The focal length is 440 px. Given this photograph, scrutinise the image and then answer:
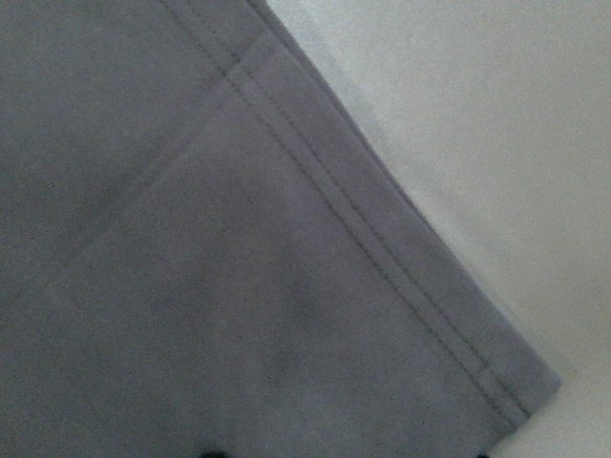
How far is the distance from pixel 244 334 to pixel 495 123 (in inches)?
4.21

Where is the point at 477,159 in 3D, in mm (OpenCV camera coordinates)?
(56, -22, 145)

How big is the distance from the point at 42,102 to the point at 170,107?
4.3cm

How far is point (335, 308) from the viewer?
5.54 inches

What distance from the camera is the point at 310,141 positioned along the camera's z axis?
0.145 metres

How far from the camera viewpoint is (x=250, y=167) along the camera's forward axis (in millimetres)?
144

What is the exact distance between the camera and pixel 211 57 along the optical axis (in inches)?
5.84

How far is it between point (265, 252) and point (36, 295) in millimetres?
76

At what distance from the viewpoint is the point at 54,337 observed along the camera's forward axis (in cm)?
14.2

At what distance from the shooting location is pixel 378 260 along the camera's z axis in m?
0.142

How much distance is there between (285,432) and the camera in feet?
0.456

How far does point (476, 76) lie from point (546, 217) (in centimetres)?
5.2

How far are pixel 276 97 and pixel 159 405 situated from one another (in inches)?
4.18

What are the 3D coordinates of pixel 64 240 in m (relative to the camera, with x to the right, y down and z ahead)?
(-0.079, 0.004, 0.145)

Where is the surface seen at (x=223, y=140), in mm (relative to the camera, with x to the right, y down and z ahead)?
(-27, -29, 145)

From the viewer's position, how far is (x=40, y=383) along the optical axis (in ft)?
0.462

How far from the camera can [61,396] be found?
0.141 m

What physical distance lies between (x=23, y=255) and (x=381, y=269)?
117mm
